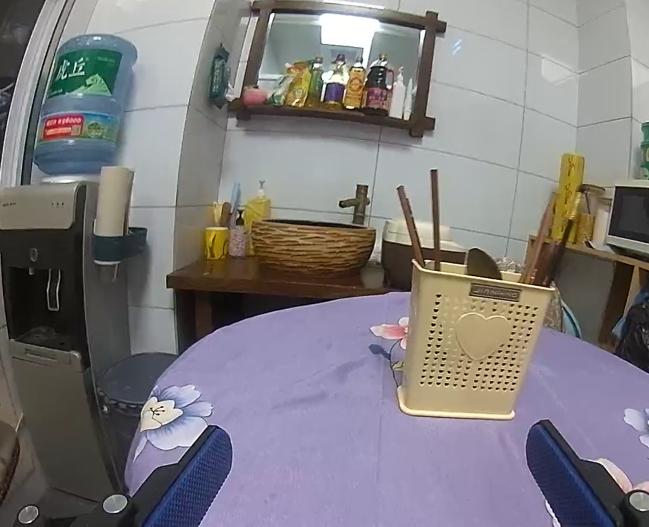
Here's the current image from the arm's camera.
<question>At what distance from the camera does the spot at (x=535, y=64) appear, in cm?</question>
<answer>roughly 127.7cm</answer>
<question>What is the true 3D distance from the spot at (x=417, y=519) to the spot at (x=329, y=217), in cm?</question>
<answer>roughly 124.5cm</answer>
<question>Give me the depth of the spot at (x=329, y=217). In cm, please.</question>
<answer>roughly 139.8cm</answer>
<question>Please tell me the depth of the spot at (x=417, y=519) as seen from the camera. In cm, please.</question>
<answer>roughly 20.6cm</answer>
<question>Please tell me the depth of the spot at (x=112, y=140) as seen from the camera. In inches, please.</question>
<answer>roughly 34.0in</answer>
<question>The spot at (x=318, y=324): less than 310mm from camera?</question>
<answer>no</answer>
